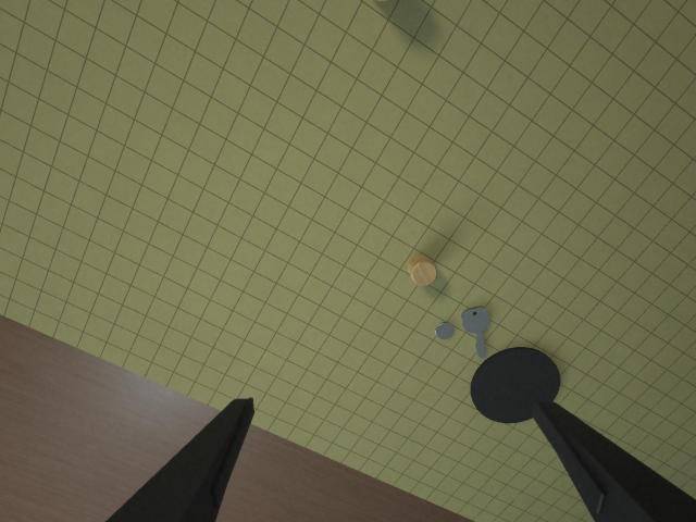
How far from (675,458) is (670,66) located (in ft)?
1.343

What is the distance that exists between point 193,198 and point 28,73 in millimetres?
145

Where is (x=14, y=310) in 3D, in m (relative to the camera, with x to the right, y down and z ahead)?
(-0.309, 0.046, 0.325)

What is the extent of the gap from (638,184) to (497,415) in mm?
254

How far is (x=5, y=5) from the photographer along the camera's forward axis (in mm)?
251

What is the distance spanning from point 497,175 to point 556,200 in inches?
2.26

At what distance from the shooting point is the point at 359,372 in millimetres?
352

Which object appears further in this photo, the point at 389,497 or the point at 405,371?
the point at 389,497

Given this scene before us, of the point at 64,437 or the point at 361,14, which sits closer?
the point at 361,14

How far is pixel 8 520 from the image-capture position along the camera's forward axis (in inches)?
50.75

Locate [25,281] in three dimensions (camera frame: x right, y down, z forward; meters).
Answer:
(-0.291, 0.018, 0.316)

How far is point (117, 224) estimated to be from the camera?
11.87 inches

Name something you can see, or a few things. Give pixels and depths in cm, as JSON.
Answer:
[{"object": "key", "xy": [476, 325], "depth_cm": 33.4}, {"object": "coin", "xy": [445, 331], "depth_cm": 33.7}, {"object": "coaster", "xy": [513, 384], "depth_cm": 35.5}, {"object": "cylinder", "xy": [422, 270], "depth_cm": 29.7}]

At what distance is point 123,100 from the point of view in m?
0.271

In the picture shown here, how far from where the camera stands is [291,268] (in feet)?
1.038

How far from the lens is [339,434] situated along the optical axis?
1.234ft

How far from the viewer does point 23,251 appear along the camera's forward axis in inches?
12.12

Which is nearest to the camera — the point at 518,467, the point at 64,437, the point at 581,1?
the point at 581,1
